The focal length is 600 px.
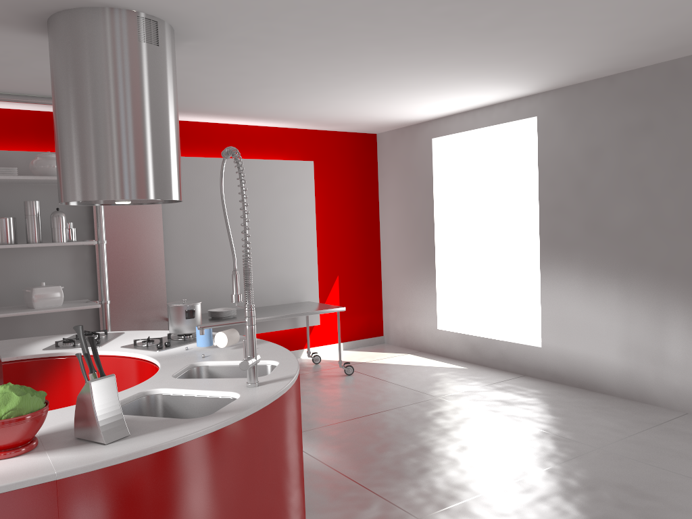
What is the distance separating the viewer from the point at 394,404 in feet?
16.2

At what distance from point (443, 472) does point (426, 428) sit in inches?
30.0

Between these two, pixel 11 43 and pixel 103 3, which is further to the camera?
pixel 11 43

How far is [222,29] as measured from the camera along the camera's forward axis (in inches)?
132

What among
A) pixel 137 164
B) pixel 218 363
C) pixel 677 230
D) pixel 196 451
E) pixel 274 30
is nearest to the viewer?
pixel 196 451

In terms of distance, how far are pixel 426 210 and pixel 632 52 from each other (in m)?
2.91

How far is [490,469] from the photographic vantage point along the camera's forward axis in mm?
3566

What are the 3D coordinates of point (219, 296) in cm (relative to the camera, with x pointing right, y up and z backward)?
(-126, -37, -597)

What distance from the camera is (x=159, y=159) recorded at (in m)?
3.14

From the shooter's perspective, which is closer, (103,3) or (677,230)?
(103,3)

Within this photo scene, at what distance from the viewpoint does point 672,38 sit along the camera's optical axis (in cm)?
385

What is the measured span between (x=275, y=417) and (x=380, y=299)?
537cm

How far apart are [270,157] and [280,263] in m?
1.19

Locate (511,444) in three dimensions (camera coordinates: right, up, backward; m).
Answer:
(1.09, -1.22, -3.95)

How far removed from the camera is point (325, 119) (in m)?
6.25

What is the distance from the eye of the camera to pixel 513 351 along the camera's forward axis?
578 centimetres

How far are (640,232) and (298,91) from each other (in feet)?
9.65

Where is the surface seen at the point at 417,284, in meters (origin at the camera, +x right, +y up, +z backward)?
(0.82, -0.29, -6.91)

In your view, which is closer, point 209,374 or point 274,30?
point 209,374

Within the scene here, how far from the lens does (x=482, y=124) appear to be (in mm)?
5938

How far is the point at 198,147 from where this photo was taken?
20.1 feet

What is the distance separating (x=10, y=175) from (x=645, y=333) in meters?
5.05

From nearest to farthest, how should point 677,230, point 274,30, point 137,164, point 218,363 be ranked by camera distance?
point 218,363 < point 137,164 < point 274,30 < point 677,230
